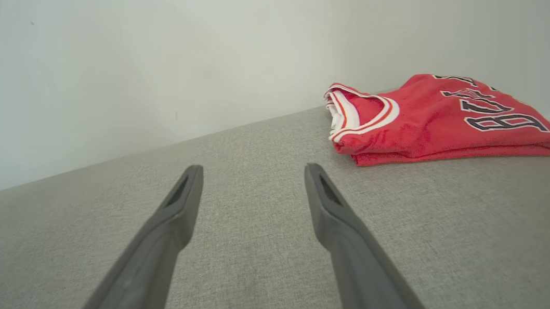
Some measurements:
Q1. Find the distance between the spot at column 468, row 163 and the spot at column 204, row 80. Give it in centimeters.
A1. Looks like 46.9 centimeters.

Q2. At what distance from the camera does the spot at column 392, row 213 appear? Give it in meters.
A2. Roughly 0.206 meters.

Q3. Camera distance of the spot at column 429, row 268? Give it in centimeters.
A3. The spot at column 429, row 268 sits about 16.6 centimeters away.

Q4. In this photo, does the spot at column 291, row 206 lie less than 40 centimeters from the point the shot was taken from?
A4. Yes

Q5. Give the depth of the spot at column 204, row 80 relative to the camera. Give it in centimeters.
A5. 53.5 centimeters from the camera.

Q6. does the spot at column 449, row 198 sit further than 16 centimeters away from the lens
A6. Yes

